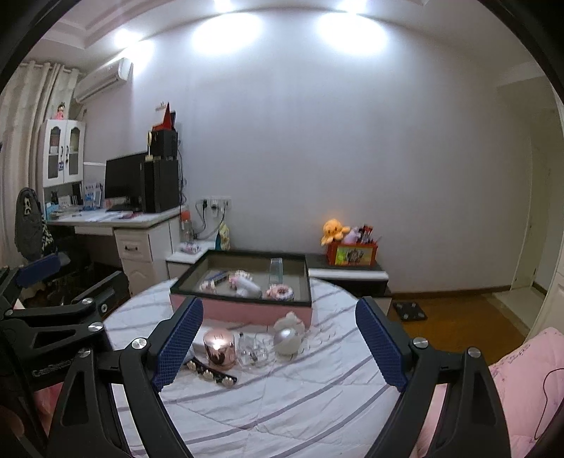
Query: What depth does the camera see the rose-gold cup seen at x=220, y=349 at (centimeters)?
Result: It's roughly 26.5 cm from the lens.
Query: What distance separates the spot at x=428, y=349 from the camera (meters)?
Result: That's 0.063 m.
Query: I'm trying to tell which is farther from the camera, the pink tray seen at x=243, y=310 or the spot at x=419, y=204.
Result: The spot at x=419, y=204 is farther.
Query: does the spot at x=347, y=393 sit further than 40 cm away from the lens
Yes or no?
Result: no
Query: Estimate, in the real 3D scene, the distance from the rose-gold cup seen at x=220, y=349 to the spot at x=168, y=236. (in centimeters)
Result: Best guess: 125.0 cm.
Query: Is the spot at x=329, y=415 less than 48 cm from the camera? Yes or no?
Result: yes
